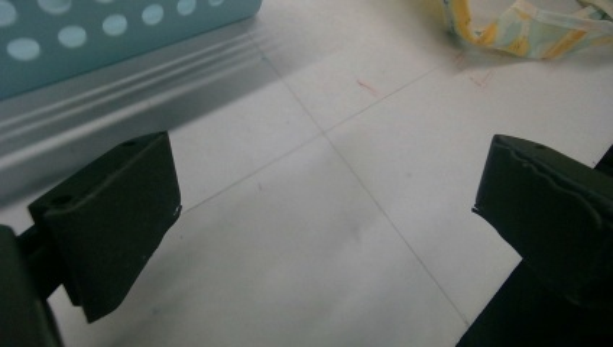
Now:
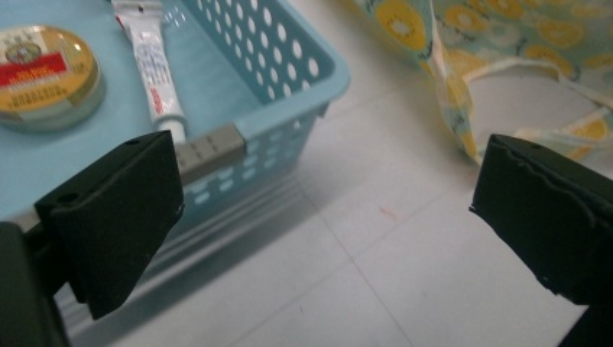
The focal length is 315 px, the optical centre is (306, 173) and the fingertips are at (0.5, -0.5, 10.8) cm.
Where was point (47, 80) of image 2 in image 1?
out of view
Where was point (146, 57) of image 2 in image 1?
out of view
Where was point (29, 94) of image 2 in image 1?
out of view
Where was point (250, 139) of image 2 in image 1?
out of view
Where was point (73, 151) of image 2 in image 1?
out of view
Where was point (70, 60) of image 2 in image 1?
out of view
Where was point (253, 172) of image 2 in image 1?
[193, 4]
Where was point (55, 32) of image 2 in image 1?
out of view
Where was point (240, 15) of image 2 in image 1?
out of view
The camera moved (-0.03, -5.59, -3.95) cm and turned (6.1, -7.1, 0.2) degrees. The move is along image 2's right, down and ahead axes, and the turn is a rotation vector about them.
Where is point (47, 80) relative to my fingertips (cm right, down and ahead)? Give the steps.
Match in image 1: out of view, so can't triangulate
Estimated depth ~ 18.6 cm
Right of the camera ~ -15.5 cm
Down from the camera ~ -5.6 cm
Offset = (right, down, depth) - fingertips = (-15.5, -5.6, 18.6) - (0.5, -0.5, 10.8) = (-16.0, -5.1, 7.8) cm
Between the fingers? no
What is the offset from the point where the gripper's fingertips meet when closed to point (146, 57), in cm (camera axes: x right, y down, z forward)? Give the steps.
Match in image 1: out of view, so can't triangulate
Estimated depth ~ 21.3 cm
Right of the camera ~ -10.9 cm
Down from the camera ~ -8.0 cm
Offset = (right, down, depth) - fingertips = (-10.9, -8.0, 21.3) - (0.5, -0.5, 10.8) = (-11.4, -7.5, 10.5) cm
Between the fingers? no
